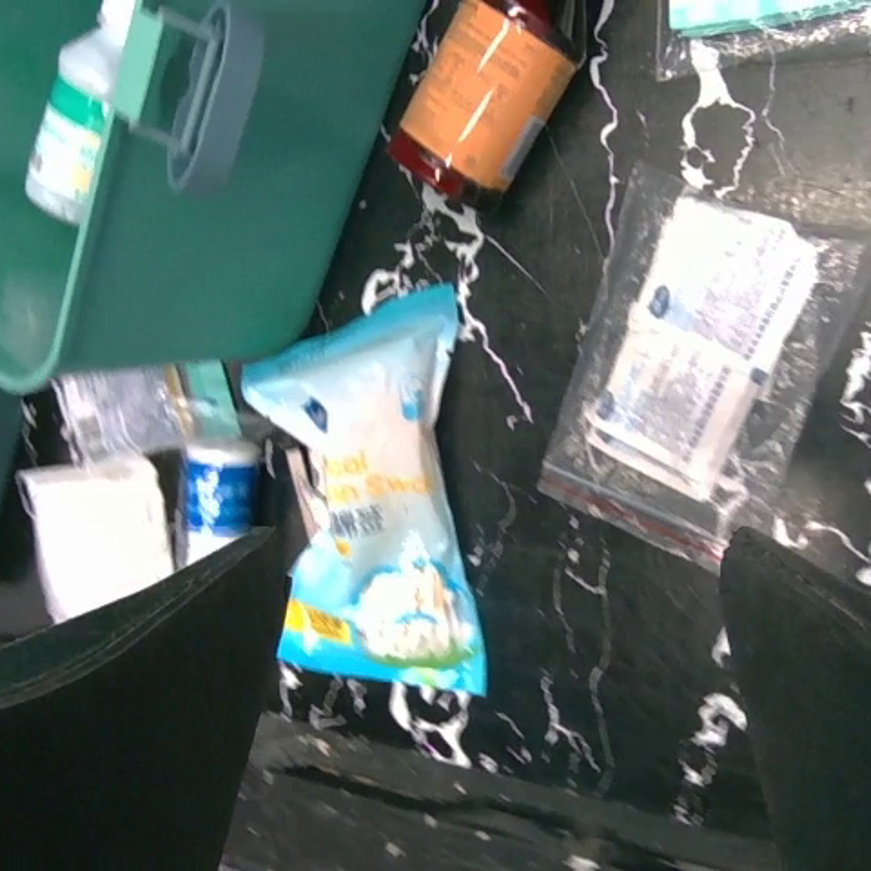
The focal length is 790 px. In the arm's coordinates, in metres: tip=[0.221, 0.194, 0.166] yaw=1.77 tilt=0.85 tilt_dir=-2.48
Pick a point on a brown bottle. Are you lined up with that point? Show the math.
Brown bottle: pixel (507, 58)
Where the gripper would land if lowered vertically: (683, 447)
Gap right in the picture ≈ -0.051 m
Gap up in the picture ≈ 0.127 m
Picture right, in the arm's axes = (cos(yaw), sin(yaw)) = (cos(1.77), sin(1.77)) = (-0.198, 0.980)
Picture up, in the arm's axes = (-sin(yaw), cos(yaw)) = (-0.980, -0.198)
Move = gap right × picture right + gap up × picture up = -0.051 × (-0.198, 0.980) + 0.127 × (-0.980, -0.198) = (-0.114, -0.075) m
Goal = tip + move = (0.221, 0.194) + (-0.114, -0.075) = (0.107, 0.119) m
Length of the move = √((-0.114)² + (-0.075)²) = 0.136 m
Lined up (within 0.02 m)? 0.136 ≥ 0.02, so no
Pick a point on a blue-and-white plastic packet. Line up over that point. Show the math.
Blue-and-white plastic packet: pixel (347, 391)
Where the gripper would land if lowered vertically: (683, 447)
Gap right in the picture ≈ -0.121 m
Gap up in the picture ≈ 0.018 m
Picture right, in the arm's axes = (cos(yaw), sin(yaw)) = (cos(1.77), sin(1.77)) = (-0.198, 0.980)
Picture up, in the arm's axes = (-sin(yaw), cos(yaw)) = (-0.980, -0.198)
Move = gap right × picture right + gap up × picture up = -0.121 × (-0.198, 0.980) + 0.018 × (-0.980, -0.198) = (0.006, -0.122) m
Goal = tip + move = (0.221, 0.194) + (0.006, -0.122) = (0.227, 0.072) m
Length of the move = √(0.006² + (-0.122)²) = 0.122 m
Lined up before the move (within 0.02 m)? 0.122 ≥ 0.02, so no
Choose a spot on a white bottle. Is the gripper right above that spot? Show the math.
White bottle: pixel (64, 162)
Where the gripper would land if lowered vertically: (683, 447)
Gap right in the picture ≈ -0.253 m
Gap up in the picture ≈ 0.112 m
Picture right, in the arm's axes = (cos(yaw), sin(yaw)) = (cos(1.77), sin(1.77)) = (-0.198, 0.980)
Picture up, in the arm's axes = (-sin(yaw), cos(yaw)) = (-0.980, -0.198)
Move = gap right × picture right + gap up × picture up = -0.253 × (-0.198, 0.980) + 0.112 × (-0.980, -0.198) = (-0.060, -0.270) m
Goal = tip + move = (0.221, 0.194) + (-0.060, -0.270) = (0.161, -0.076) m
Length of the move = √((-0.060)² + (-0.270)²) = 0.277 m
Lined up (within 0.02 m)? 0.277 ≥ 0.02, so no
